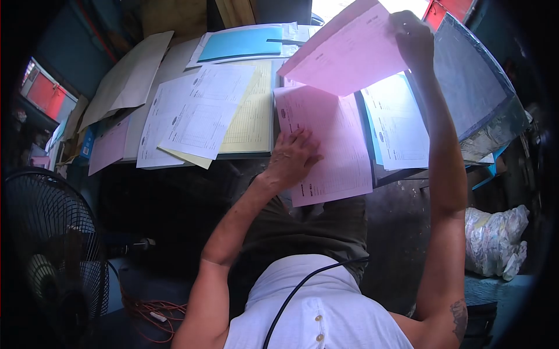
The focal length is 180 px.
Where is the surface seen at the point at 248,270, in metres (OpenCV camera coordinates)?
(-0.092, 0.293, 0.479)

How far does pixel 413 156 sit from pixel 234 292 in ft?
2.161

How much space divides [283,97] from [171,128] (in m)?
0.360

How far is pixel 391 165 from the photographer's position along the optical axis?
407mm

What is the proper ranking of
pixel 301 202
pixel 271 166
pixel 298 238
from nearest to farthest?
1. pixel 271 166
2. pixel 301 202
3. pixel 298 238

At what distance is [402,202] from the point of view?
107.7 centimetres

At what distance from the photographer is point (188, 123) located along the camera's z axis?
0.472 meters

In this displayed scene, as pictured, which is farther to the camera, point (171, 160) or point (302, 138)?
point (171, 160)

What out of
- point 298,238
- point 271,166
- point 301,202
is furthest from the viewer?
point 298,238

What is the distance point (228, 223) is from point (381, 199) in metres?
1.121

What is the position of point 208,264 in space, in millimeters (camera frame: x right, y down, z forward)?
(-142, 181, 306)

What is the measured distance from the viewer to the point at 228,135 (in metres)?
0.454

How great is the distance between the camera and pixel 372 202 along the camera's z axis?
110.5 cm

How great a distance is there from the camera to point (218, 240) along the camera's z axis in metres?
0.332

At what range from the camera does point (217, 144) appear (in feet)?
1.473

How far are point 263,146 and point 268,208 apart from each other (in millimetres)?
286

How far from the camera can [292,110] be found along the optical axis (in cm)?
47.1

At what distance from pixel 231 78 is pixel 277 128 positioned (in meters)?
0.250

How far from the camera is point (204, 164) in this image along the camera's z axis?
43.7 centimetres

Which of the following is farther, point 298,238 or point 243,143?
point 298,238

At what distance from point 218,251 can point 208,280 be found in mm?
68

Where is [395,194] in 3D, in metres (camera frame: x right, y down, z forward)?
(0.851, 0.149, 1.095)
